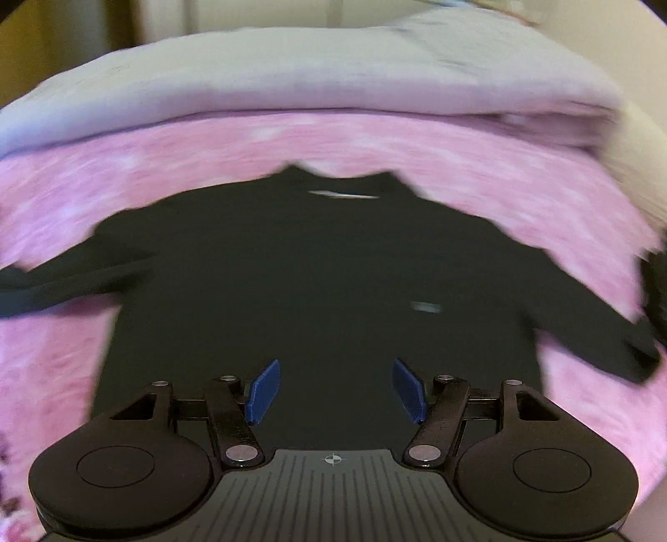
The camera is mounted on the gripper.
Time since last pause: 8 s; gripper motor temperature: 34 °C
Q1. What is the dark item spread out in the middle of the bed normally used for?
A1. It is worn as clothing on the upper body.

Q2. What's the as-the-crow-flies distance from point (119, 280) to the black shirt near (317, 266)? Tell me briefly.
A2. About 23.3 cm.

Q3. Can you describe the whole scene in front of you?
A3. A dark long-sleeved top is spread out flat on a mottled pink bedcover, with its sleeves stretched out to both sides. Behind it, a pale bundle of bedding lies across the bed. My gripper, with two blue-tipped fingers, is at the bottom of the view.

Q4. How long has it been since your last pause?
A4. 8 seconds

